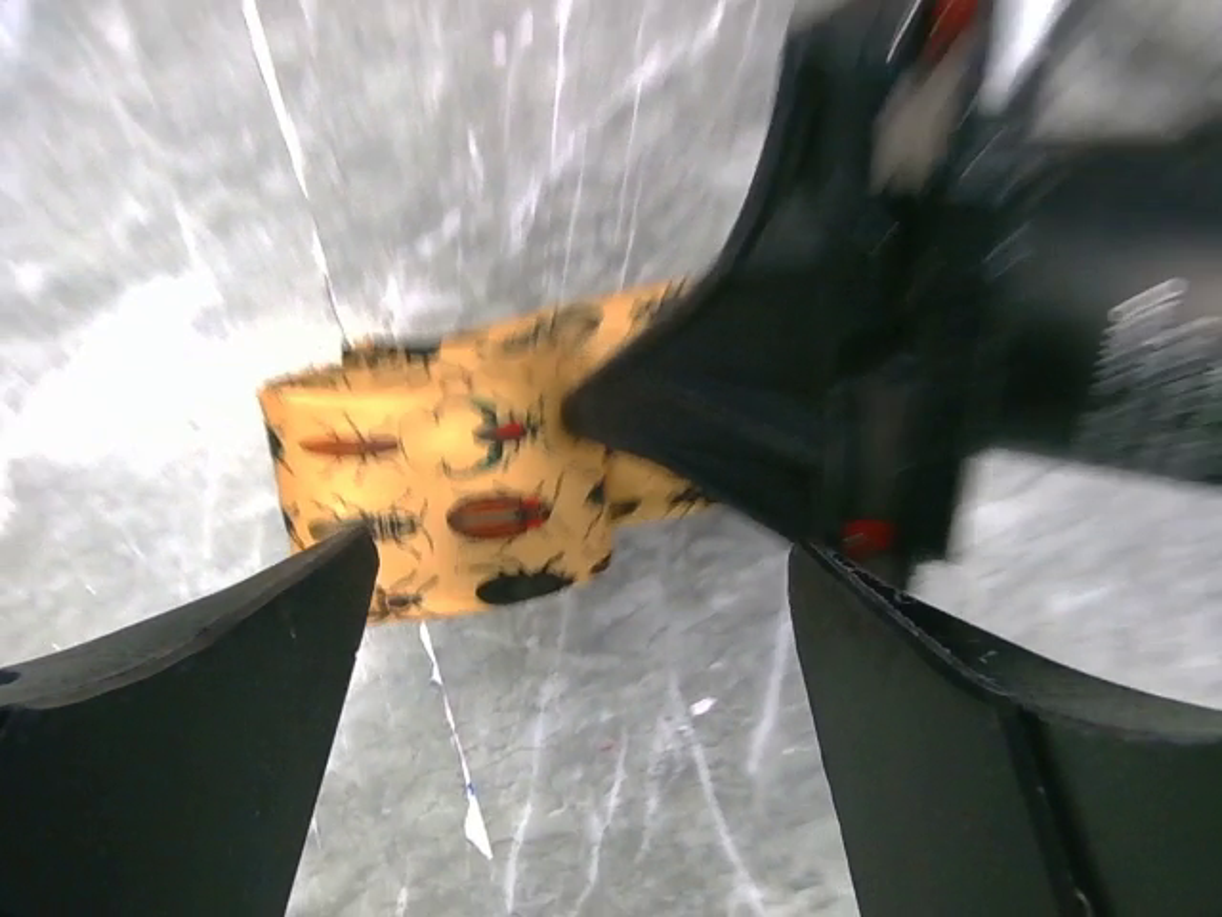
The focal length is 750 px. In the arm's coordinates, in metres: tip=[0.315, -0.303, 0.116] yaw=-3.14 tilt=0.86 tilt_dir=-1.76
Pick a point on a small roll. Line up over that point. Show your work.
Small roll: at (434, 444)
Where the gripper would land: (547, 521)
Offset right in the image ≈ -0.029 m
Offset up in the image ≈ 0.020 m
Image right, in the arm's axes = (cos(yaw), sin(yaw)) = (cos(-3.14), sin(-3.14)) = (-1.000, -0.002)
Image up, in the arm's axes = (-sin(yaw), cos(yaw)) = (0.002, -1.000)
Move = offset right · image right + offset up · image up = -0.029 · (-1.000, -0.002) + 0.020 · (0.002, -1.000) = (0.029, -0.020) m
Target = tip + move = (0.315, -0.303) + (0.029, -0.020) = (0.344, -0.323) m
Length of the move = √(0.029² + (-0.020)²) = 0.035 m
Lined up before moving (within 0.02 m)? 0.035 ≥ 0.02, so no
